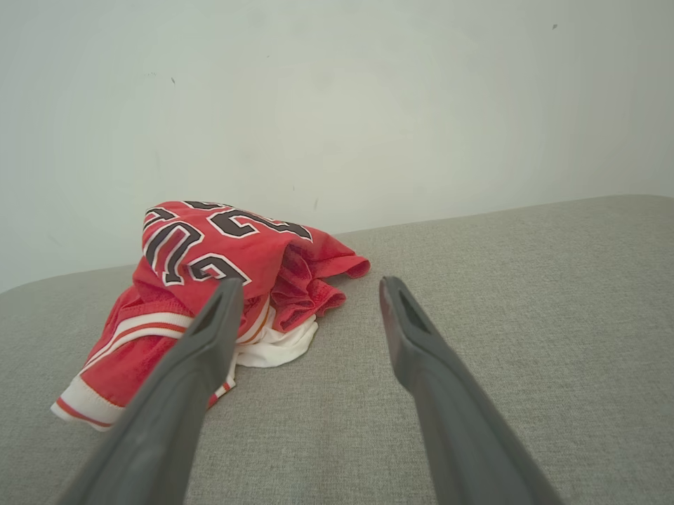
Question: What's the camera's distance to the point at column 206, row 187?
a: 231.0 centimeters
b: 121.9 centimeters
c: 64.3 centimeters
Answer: c: 64.3 centimeters

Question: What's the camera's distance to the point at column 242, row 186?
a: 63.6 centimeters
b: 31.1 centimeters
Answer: a: 63.6 centimeters

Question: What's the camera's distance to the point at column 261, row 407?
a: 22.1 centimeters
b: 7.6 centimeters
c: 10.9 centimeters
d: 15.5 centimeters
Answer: a: 22.1 centimeters

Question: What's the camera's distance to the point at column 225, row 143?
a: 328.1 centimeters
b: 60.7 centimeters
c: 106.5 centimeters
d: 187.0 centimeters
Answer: b: 60.7 centimeters

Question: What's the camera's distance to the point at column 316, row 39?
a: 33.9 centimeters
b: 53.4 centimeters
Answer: b: 53.4 centimeters

